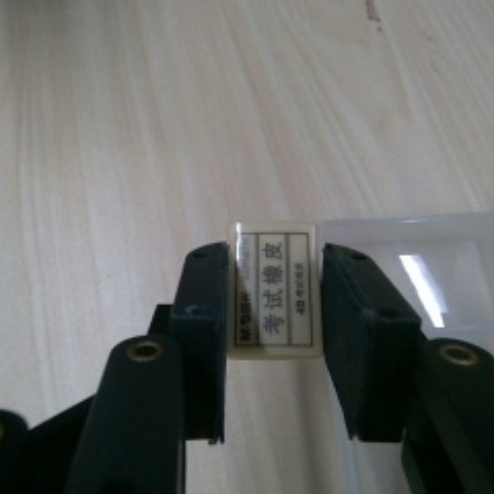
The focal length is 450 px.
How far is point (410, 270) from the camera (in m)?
0.178
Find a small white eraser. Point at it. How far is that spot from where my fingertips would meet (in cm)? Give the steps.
Where the fingertips would meet: at (265, 272), depth ≈ 11.2 cm
Small white eraser: at (274, 307), depth ≈ 9.7 cm
Ahead = object depth - fingertip depth = 9.7 - 11.2 = -1.5 cm
Right of the fingertips ≈ 0.1 cm
Down from the fingertips ≈ 0.7 cm
Distance = √(ahead² + right² + down²) = √((-1.5)² + 0.1² + 0.7²) = 1.7 cm
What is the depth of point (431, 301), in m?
0.173
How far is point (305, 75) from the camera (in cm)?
21.7
